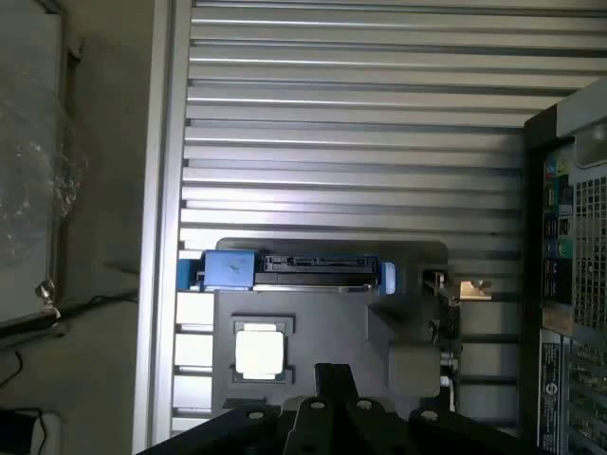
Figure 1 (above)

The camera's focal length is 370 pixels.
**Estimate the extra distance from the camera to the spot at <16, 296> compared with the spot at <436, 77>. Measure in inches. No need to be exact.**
Subtracting the depth of the spot at <436, 77> from that of the spot at <16, 296> gives 28 inches.

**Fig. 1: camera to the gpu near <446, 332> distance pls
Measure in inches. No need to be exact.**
Seen from the camera, the gpu near <446, 332> lies at a depth of 11 inches.

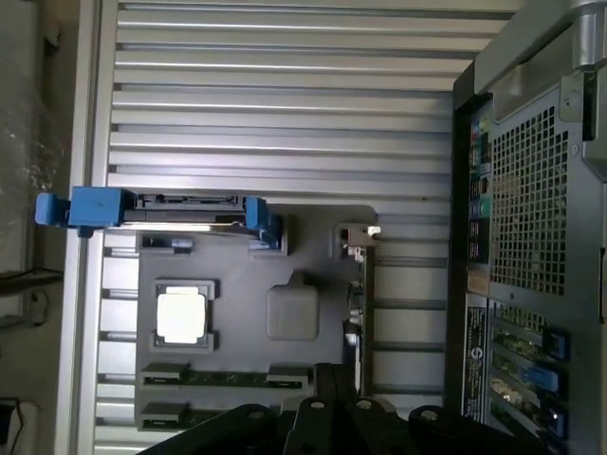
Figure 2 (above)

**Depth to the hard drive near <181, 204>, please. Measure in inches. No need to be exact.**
The camera is separated from the hard drive near <181, 204> by 8 inches.

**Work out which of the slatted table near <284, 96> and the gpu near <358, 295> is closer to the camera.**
In the depth comparison of the slatted table near <284, 96> and the gpu near <358, 295>, the closer one is the gpu.

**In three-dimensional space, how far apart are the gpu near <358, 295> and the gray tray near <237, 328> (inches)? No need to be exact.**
The gray tray near <237, 328> lies at a distance from the gpu near <358, 295> of about 5 inches.

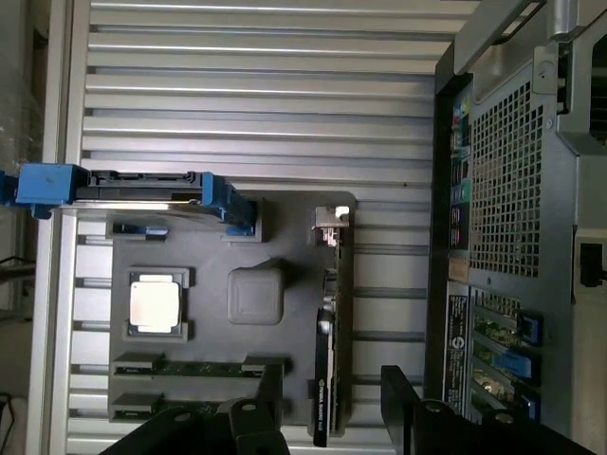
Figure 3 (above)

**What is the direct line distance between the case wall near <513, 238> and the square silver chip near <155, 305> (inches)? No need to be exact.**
The actual distance between the case wall near <513, 238> and the square silver chip near <155, 305> is close to 11 inches.

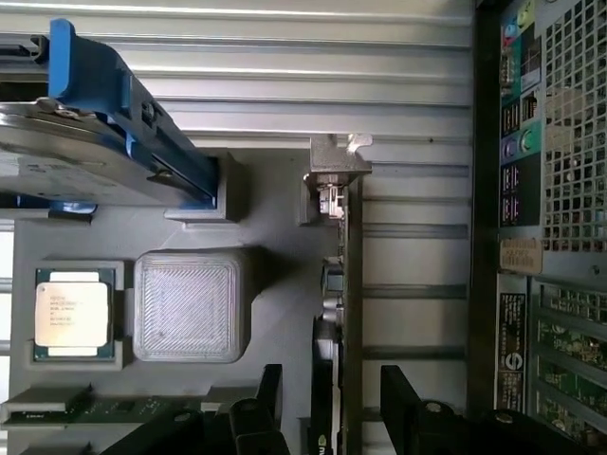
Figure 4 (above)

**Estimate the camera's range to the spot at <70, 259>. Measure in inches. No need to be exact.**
The range from the camera to the spot at <70, 259> is 9 inches.

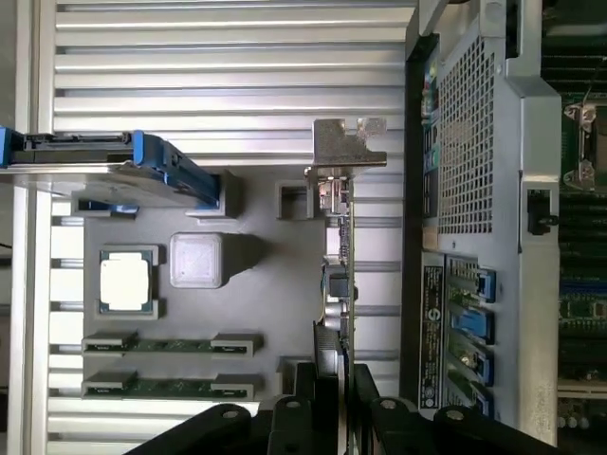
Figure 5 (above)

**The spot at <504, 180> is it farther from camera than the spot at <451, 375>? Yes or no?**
No.

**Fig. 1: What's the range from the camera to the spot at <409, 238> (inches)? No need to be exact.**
The spot at <409, 238> appears at a camera distance of 14 inches.

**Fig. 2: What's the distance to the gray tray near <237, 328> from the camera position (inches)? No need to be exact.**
The camera is separated from the gray tray near <237, 328> by 13 inches.

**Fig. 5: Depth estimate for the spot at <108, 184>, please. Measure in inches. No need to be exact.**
Seen from the camera, the spot at <108, 184> lies at a depth of 9 inches.

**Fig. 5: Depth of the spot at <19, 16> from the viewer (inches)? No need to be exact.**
Looking through the camera, the spot at <19, 16> is about 14 inches away.

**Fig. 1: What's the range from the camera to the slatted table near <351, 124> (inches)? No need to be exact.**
The image puts the slatted table near <351, 124> at a depth of 14 inches.

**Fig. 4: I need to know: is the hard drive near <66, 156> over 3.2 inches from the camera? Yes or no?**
Yes.

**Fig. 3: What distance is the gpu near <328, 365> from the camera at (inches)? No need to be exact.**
The distance from the camera to the gpu near <328, 365> is 10 inches.

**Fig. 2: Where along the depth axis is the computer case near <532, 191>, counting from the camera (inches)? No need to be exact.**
From where the picture was taken, the computer case near <532, 191> is about 9 inches away.

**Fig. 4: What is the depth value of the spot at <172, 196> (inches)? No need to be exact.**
From the lens, the spot at <172, 196> is about 7 inches away.

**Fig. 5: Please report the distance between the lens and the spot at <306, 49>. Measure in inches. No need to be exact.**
Measured from the camera, the spot at <306, 49> is 13 inches away.

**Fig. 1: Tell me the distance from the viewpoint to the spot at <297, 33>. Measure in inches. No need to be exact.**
The z-distance from the camera to the spot at <297, 33> is 14 inches.

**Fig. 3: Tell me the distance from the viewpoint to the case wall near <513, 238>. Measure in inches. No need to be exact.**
Measured from the camera, the case wall near <513, 238> is 9 inches away.

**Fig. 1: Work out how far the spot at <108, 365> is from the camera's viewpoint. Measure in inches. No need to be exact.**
The image puts the spot at <108, 365> at a depth of 47 inches.

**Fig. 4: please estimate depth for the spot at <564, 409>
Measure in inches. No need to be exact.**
Along the camera's viewing axis, the spot at <564, 409> is 8 inches out.

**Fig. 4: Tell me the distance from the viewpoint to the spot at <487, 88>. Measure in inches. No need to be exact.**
The spot at <487, 88> is at a depth of 9 inches.

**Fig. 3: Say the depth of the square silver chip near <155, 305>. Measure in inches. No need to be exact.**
The camera sees the square silver chip near <155, 305> at a depth of 13 inches.

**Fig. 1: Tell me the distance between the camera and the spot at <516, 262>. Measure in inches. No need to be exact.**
Seen from the camera, the spot at <516, 262> lies at a depth of 14 inches.

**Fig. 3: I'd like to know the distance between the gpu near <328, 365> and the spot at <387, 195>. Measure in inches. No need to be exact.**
The 3D distance between the gpu near <328, 365> and the spot at <387, 195> comes to 6 inches.

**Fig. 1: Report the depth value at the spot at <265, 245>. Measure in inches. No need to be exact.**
The image puts the spot at <265, 245> at a depth of 14 inches.

